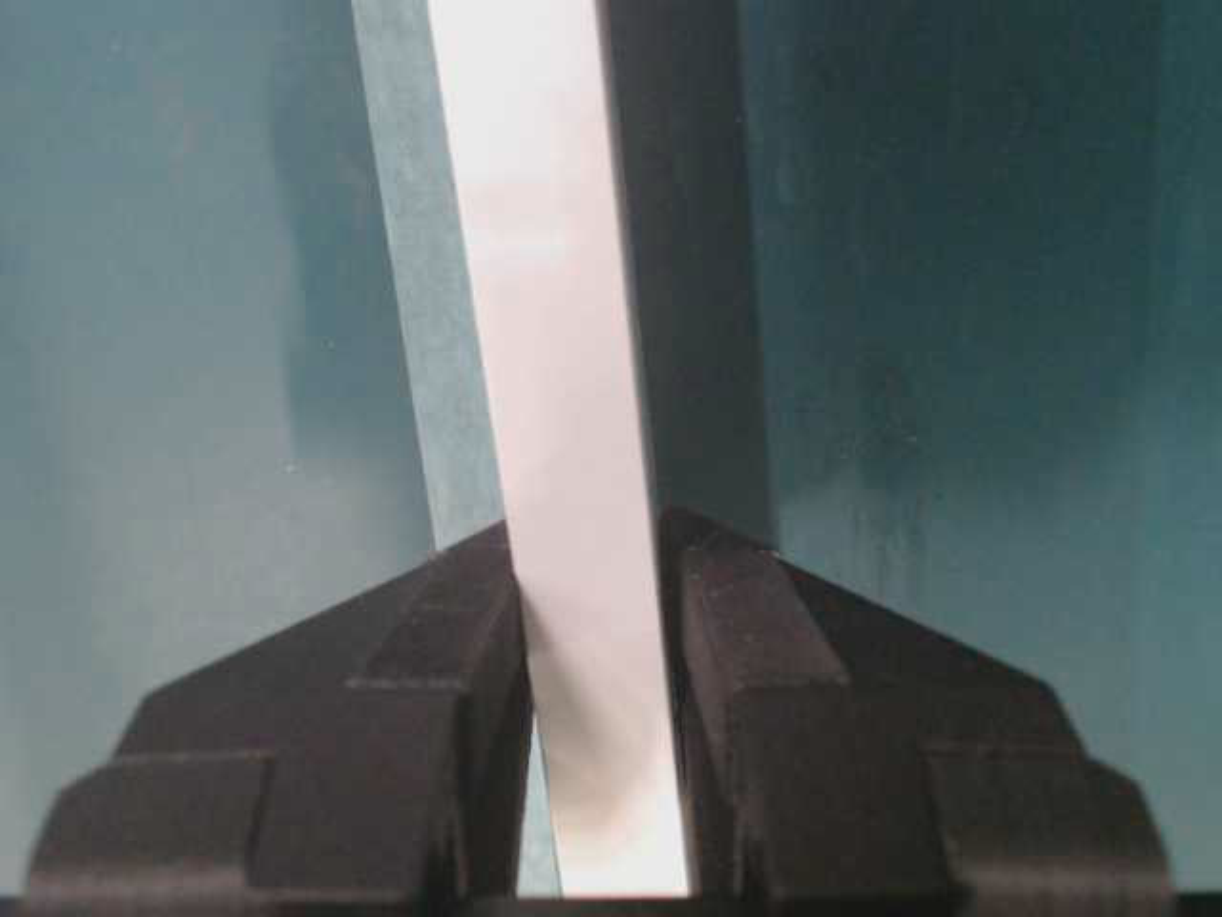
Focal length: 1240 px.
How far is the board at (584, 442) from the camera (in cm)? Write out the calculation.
Actual span: about 1.4 cm
Edge pixels: (496, 452), (641, 436)
Apparent span = sqrt((641 - 496)^2 + (452 - 436)^2) = 146 px
Depth = focal length * actual span / apparent span = 1240 * 1.4 / 146 = 11.9 cm
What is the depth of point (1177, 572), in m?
0.166
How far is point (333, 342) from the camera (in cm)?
15.8
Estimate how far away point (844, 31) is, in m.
0.141
